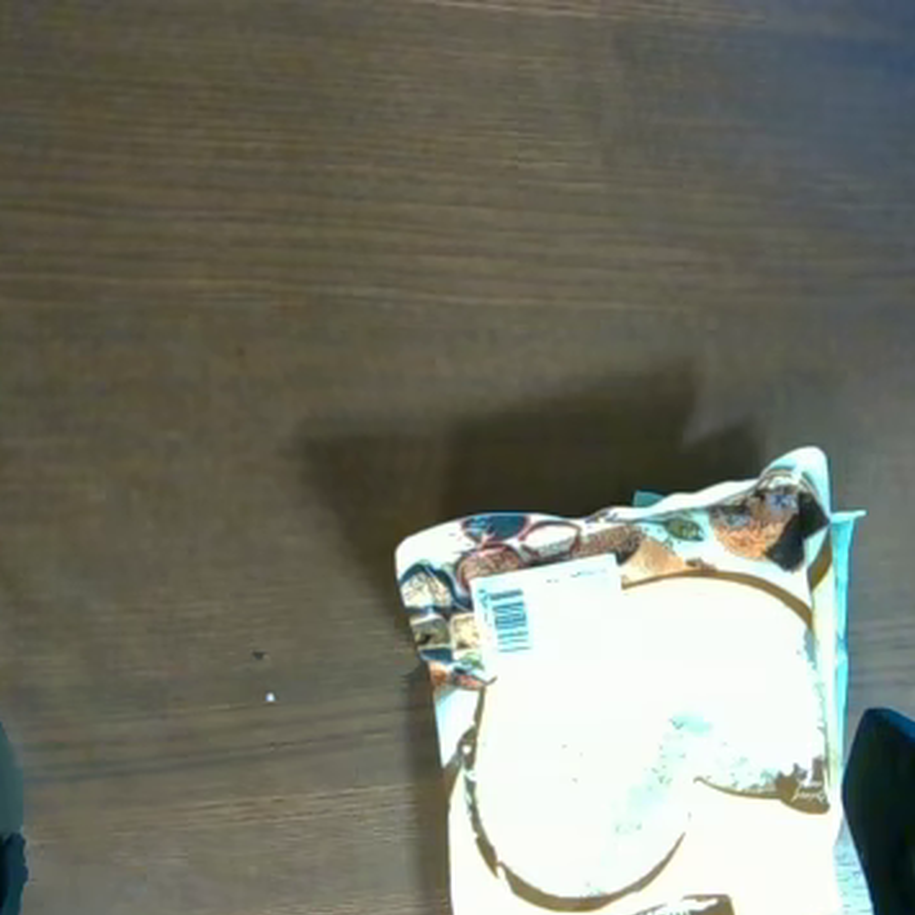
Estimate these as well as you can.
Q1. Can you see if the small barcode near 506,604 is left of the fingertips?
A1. nope

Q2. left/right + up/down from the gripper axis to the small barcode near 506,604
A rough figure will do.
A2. right: 1 in, then down: 4 in

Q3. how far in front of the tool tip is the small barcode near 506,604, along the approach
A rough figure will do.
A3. 6 in

